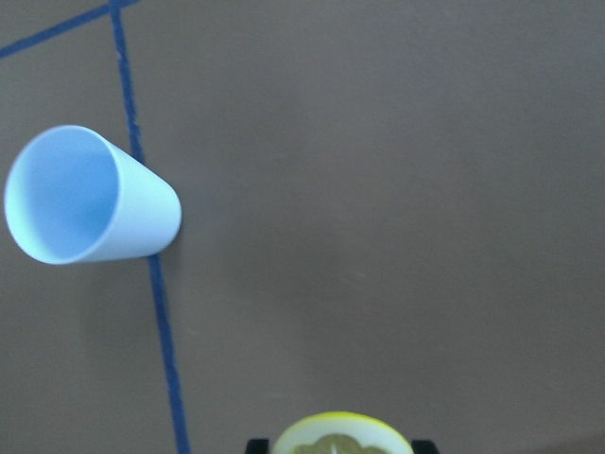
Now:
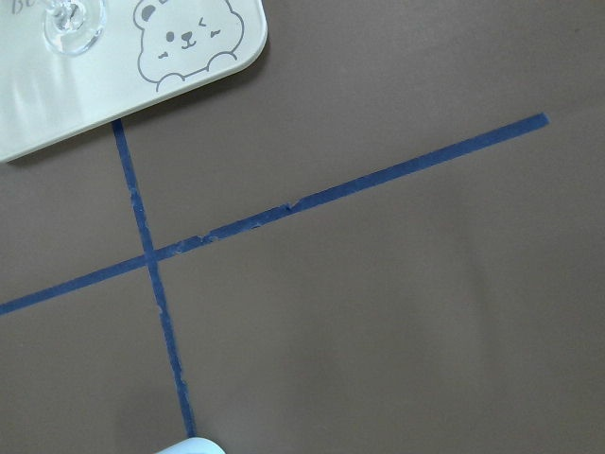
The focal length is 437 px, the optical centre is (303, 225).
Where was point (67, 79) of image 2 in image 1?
out of view
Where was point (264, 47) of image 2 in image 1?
out of view
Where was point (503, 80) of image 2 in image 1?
out of view
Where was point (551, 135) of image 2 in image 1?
out of view
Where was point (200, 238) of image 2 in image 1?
out of view
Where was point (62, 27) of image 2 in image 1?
out of view
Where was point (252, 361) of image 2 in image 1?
[208, 97]
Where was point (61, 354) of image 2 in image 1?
[16, 108]
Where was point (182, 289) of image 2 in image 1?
[144, 33]
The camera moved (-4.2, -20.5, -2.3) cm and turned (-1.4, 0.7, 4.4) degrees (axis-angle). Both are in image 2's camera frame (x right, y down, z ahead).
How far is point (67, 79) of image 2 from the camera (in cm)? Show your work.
In image 1: out of view, so can't triangulate
Depth by eye ≈ 40.9 cm
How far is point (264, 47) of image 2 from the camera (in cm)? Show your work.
In image 1: out of view, so can't triangulate
Depth by eye ≈ 36.3 cm
